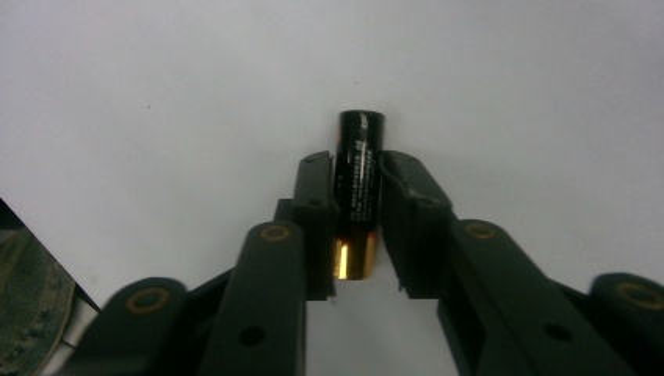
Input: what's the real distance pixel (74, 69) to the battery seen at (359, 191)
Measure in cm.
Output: 11.6 centimetres
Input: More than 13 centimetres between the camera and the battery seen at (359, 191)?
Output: no
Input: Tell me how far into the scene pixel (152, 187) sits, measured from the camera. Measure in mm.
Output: 123 millimetres
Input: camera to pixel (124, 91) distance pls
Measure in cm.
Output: 12.2 centimetres
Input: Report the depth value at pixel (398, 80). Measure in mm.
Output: 108 millimetres
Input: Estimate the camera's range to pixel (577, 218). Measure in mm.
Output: 103 millimetres
